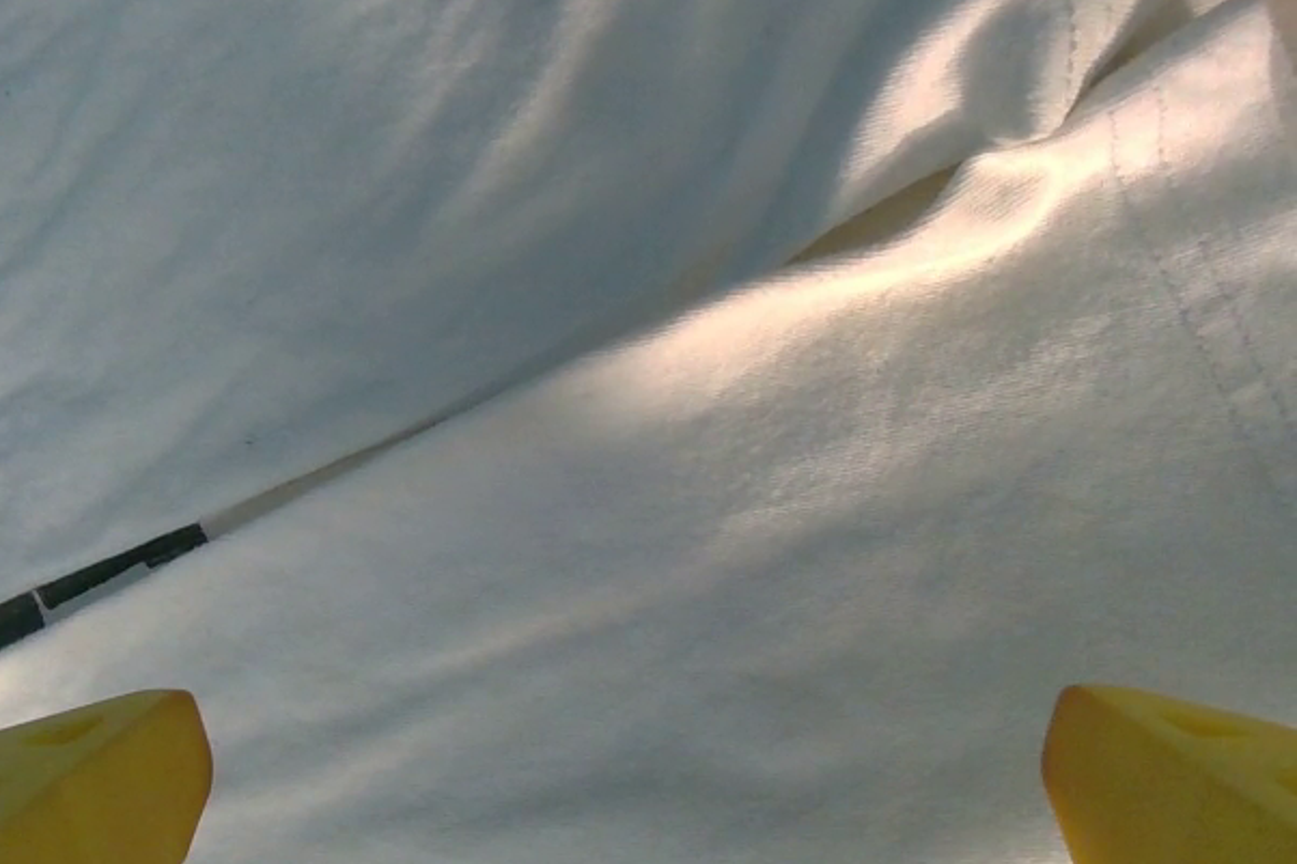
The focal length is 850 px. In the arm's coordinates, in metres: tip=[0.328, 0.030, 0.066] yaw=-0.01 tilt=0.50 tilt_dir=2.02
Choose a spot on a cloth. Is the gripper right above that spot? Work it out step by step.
Cloth: pixel (696, 636)
Going straight down, the gripper lands at: (695, 616)
Gap right in the image ~ 0.000 m
Gap up in the image ~ -0.003 m
Image right, in the arm's axes = (cos(yaw), sin(yaw)) = (cos(-0.01), sin(-0.01)) = (1.000, -0.010)
Image up, in the arm's axes = (-sin(yaw), cos(yaw)) = (0.010, 1.000)
Move = gap right * image right + gap up * image up = 0.000 * (1.000, -0.010) + (-0.003) * (0.010, 1.000) = (0.000, -0.003) m
Goal = tip + move = (0.328, 0.030) + (0.000, -0.003) = (0.328, 0.027) m
Distance to move = sqrt(0.000**2 + (-0.003)**2) = 0.003 m
Lined up (within 0.02 m)? 0.003 < 0.02, so yes
